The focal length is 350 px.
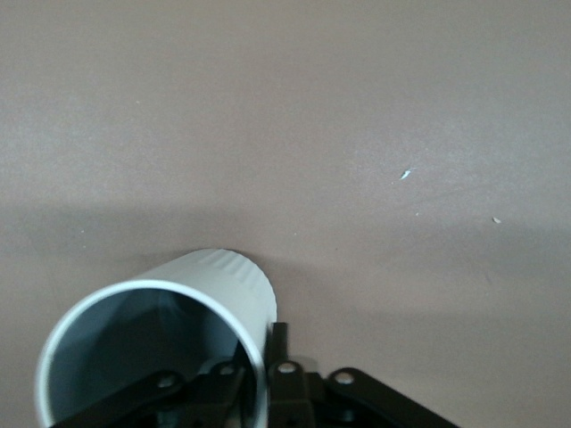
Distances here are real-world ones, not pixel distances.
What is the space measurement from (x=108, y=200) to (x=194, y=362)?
11.0cm

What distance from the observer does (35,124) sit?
0.676ft

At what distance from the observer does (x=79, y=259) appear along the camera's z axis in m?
0.211

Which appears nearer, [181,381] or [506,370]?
[181,381]

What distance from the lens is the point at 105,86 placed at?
205mm

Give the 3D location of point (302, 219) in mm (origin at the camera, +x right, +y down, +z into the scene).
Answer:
(9, 3, 209)

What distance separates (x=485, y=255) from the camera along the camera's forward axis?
211mm

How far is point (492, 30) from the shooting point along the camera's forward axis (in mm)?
205

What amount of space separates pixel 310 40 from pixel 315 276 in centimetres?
14.2

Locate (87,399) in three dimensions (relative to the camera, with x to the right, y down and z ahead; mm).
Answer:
(-86, 80, 148)

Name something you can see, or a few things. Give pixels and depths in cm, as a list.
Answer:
- cup [161,342]: 19.5 cm

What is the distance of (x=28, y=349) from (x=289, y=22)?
0.257 metres

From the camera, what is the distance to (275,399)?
94mm

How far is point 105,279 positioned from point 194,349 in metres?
0.070

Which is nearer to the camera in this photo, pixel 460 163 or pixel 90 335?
pixel 90 335

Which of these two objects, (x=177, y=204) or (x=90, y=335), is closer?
(x=90, y=335)

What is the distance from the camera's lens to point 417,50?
0.676ft

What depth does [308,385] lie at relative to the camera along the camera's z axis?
0.359 feet
